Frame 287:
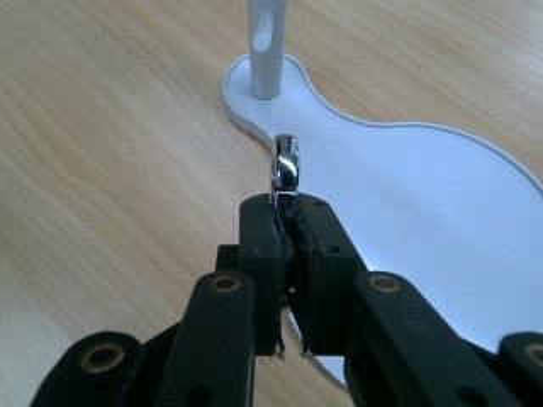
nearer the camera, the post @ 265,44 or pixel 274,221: pixel 274,221
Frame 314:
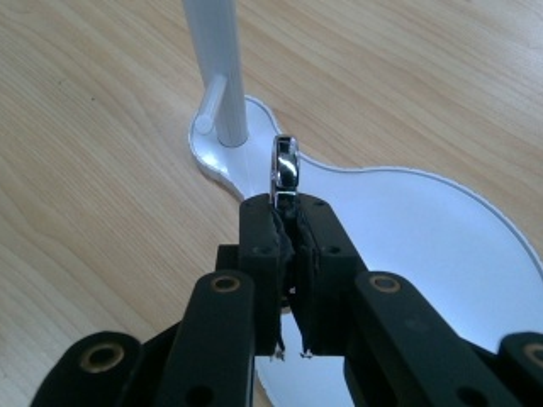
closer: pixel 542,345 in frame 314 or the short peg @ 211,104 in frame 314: pixel 542,345 in frame 314
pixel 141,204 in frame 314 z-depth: 238 millimetres
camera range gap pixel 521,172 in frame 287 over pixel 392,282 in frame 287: 156 millimetres
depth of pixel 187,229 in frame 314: 233 millimetres
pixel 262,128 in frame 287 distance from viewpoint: 239 millimetres
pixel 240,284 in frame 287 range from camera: 73 millimetres
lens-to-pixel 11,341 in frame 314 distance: 213 millimetres
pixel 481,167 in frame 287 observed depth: 233 millimetres
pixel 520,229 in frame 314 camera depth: 233 millimetres
